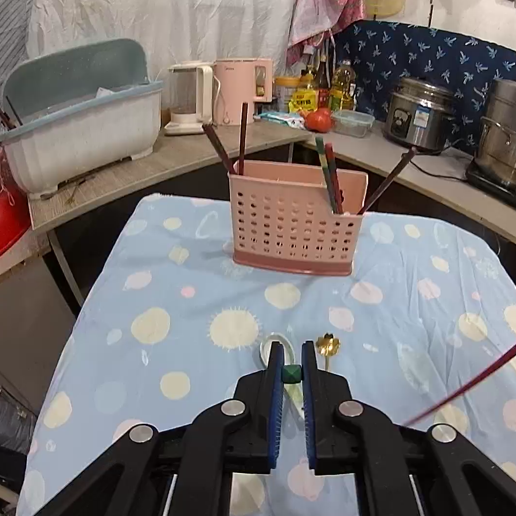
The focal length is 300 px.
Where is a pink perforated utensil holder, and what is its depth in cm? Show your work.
Pixel: (285, 224)
Edge pixels: (231, 211), (361, 225)
Span in the image = sqrt((361 - 231)^2 + (225 - 211)^2) = 131 px
True span ≈ 18.2 cm
Depth = focal length * true span / span in the image = 300 * 18.2 / 131 = 41.7 cm
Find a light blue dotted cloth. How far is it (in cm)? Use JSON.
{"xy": [174, 321], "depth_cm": 36.0}
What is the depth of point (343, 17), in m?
1.039
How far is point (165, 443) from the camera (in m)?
0.065
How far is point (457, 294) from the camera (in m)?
0.436
